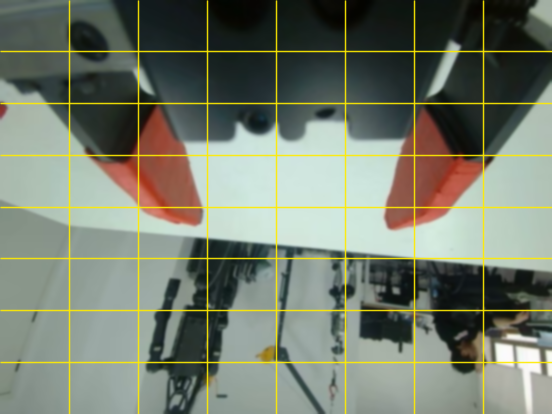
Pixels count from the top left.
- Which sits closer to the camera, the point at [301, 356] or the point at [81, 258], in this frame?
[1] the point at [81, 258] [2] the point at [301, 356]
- [1] the point at [81, 258]
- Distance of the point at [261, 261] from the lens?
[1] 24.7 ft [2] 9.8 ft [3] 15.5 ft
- [2] 9.8 ft
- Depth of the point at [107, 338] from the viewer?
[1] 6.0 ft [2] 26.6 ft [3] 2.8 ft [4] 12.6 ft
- [1] 6.0 ft
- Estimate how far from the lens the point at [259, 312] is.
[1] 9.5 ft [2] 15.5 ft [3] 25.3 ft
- [1] 9.5 ft
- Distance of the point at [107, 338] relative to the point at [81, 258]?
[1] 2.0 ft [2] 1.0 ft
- [1] 2.0 ft
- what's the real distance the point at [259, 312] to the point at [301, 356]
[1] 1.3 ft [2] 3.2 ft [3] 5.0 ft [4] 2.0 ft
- [4] 2.0 ft
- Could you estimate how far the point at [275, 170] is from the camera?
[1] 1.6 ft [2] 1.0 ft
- [2] 1.0 ft
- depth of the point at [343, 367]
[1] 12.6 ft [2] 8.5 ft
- [2] 8.5 ft
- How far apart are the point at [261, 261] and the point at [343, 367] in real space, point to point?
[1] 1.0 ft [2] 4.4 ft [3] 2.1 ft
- [2] 4.4 ft
